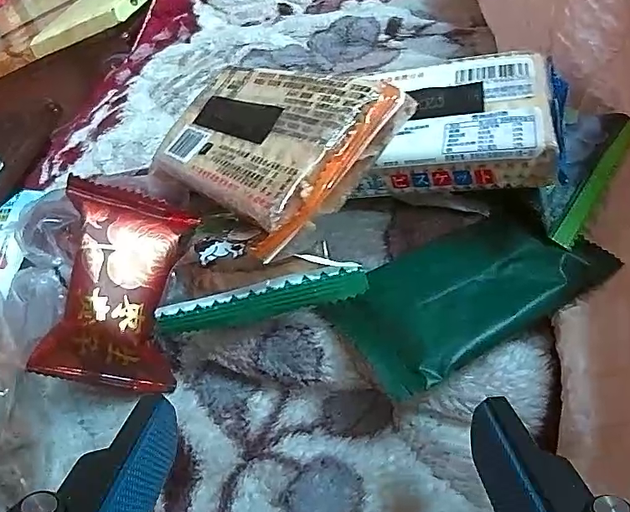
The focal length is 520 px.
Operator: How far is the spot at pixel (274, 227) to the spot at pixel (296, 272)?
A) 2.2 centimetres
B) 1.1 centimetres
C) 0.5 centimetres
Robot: A
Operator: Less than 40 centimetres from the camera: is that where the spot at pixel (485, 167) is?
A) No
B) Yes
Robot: B
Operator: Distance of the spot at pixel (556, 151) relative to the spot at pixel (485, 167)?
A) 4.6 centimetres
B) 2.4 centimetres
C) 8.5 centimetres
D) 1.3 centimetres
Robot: B
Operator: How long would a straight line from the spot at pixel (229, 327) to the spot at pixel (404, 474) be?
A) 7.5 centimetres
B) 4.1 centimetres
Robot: A
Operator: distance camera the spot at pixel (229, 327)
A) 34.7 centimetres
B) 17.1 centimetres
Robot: B
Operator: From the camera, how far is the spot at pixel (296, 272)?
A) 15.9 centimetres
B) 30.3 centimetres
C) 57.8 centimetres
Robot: A
